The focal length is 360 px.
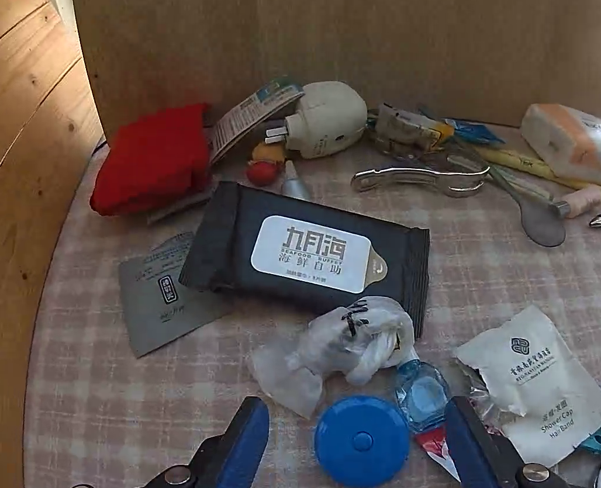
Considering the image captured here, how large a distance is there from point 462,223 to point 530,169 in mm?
104

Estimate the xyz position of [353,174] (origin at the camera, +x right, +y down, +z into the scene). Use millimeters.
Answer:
(40, -56, 279)

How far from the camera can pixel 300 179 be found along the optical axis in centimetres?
26.2

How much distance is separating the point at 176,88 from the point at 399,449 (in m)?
0.336

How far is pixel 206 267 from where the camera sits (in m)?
0.205

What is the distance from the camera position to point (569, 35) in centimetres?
23.5

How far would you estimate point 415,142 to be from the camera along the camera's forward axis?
263 mm

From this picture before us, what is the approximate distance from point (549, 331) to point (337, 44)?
0.278m

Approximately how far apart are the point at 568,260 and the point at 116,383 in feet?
1.100

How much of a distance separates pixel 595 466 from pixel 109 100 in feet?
1.631

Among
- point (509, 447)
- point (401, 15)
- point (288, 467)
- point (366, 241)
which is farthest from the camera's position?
point (401, 15)

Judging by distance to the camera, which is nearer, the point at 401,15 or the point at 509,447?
the point at 509,447

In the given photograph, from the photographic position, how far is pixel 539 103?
292mm

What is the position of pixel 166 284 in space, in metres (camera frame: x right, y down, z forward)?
(-0.087, 0.023, 0.221)

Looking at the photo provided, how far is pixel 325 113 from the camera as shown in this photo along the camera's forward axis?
254mm

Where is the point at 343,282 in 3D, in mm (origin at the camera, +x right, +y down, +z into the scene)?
(25, 22, 204)

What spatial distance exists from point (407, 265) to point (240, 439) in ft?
0.523

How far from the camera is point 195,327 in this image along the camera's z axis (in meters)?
0.212

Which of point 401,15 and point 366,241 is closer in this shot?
point 366,241

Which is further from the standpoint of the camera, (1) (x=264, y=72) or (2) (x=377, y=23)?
(1) (x=264, y=72)

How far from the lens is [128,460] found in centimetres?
16.7

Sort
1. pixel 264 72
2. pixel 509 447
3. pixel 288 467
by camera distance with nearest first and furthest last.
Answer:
pixel 509 447
pixel 288 467
pixel 264 72

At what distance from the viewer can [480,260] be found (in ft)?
0.743
